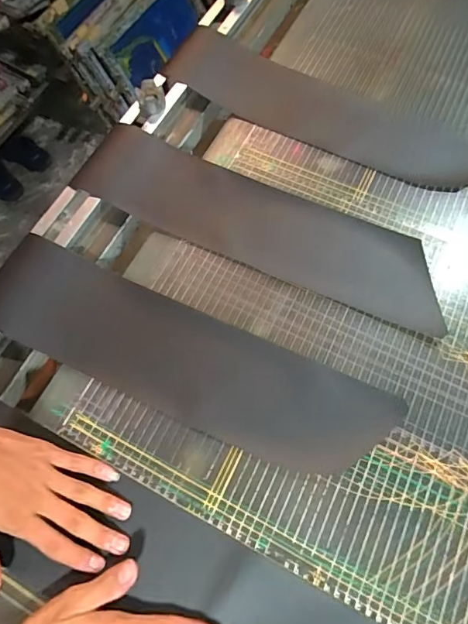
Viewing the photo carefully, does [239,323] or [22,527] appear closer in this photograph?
[22,527]

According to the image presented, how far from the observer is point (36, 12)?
1.219 metres

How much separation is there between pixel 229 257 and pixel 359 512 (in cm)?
30.0

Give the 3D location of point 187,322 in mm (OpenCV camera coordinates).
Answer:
(-52, 10, 496)

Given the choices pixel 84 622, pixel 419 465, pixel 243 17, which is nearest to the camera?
pixel 84 622

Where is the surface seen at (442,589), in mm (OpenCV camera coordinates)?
(187, 246, 404)

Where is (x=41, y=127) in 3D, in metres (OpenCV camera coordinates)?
(-0.733, -0.708, 1.626)

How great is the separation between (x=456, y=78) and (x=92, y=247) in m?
0.612

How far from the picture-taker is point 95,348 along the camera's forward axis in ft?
1.619

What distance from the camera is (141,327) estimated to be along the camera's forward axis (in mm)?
497

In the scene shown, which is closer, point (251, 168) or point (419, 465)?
point (419, 465)

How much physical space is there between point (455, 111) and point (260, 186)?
332 mm

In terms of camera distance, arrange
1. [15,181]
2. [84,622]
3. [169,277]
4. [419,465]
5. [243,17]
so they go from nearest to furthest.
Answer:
[84,622] < [419,465] < [169,277] < [243,17] < [15,181]

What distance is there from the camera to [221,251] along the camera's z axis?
522 mm

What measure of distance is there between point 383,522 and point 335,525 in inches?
1.78

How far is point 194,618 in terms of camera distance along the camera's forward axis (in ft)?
1.334

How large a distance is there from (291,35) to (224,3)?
133mm

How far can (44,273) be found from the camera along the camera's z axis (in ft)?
1.672

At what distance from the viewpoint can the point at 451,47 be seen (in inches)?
26.50

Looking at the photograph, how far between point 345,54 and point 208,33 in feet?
0.735

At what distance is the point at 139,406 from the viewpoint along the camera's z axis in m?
0.473

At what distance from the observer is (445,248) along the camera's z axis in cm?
51.5

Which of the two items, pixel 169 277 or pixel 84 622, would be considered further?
pixel 169 277
